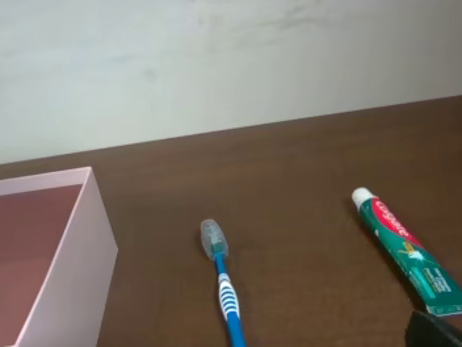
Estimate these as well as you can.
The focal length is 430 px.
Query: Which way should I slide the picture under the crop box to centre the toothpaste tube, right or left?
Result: left
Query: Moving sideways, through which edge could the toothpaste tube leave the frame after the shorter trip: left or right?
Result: right
